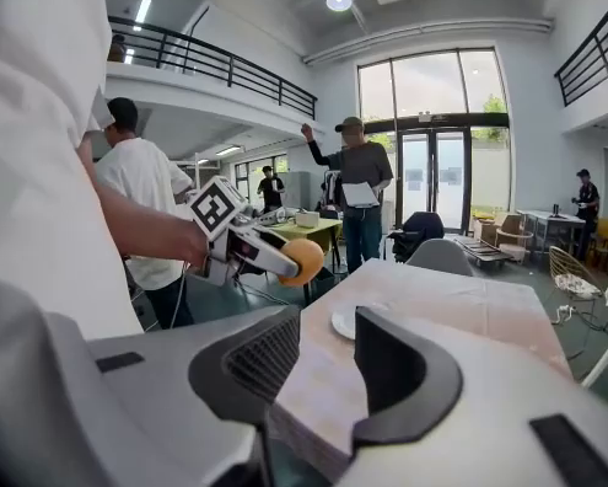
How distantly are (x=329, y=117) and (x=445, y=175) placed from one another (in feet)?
11.072

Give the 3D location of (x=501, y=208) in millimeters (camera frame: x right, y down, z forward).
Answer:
(4157, -610, 2585)

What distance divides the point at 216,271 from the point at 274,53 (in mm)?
5323

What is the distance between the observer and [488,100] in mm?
2016

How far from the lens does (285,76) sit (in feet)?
11.599

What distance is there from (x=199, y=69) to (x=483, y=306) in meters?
4.436

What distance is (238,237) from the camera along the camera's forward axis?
26.8 centimetres

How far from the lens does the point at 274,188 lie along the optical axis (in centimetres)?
421.1

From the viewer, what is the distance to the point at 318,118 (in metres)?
4.555

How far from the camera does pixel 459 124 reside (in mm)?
2617

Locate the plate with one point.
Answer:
[351, 322]

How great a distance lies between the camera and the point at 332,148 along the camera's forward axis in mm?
4534

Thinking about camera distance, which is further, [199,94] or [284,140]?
[284,140]

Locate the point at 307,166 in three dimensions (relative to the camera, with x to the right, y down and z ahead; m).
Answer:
(0.069, -2.225, 5.125)

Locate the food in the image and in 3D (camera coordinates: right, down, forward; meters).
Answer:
(302, 262), at (-0.002, 0.028, 0.278)

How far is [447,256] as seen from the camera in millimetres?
877

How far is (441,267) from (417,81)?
15.566 feet

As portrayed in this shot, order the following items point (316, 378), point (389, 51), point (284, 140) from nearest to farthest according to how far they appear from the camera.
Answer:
1. point (316, 378)
2. point (389, 51)
3. point (284, 140)

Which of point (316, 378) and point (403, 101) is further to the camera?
point (403, 101)
